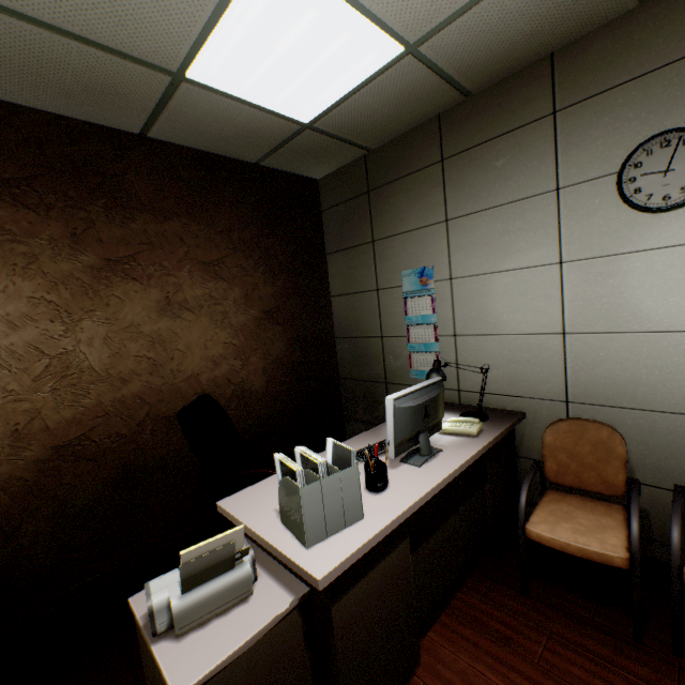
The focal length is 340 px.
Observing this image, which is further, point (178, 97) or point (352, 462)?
point (178, 97)

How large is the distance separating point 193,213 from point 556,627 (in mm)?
3720

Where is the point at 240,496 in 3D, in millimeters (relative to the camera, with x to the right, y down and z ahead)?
(-533, 801, 1787)

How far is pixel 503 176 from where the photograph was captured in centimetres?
253

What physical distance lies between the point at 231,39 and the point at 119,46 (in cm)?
59

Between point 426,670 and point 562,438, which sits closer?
point 426,670

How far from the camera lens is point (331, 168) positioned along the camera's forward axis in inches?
143

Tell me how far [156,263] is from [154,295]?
0.85 feet

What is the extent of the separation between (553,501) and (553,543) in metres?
0.36

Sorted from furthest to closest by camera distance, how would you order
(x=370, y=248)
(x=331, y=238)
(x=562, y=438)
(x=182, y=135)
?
1. (x=331, y=238)
2. (x=370, y=248)
3. (x=182, y=135)
4. (x=562, y=438)

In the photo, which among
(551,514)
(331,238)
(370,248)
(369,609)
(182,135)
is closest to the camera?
(369,609)

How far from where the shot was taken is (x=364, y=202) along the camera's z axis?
348 cm

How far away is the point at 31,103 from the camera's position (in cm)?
218

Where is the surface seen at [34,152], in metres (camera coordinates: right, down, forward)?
(-2.00, -1.24, 2.23)

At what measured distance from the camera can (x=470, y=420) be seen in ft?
7.61

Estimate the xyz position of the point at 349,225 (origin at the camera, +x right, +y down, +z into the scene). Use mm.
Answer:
(74, -1254, 3664)

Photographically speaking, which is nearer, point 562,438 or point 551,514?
point 551,514

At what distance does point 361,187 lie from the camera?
348cm

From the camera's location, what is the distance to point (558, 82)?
2219 mm

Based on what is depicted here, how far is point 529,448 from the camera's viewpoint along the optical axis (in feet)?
8.73

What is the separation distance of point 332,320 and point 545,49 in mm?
2831

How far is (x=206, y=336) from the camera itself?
9.82 feet

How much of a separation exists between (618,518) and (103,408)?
337 cm
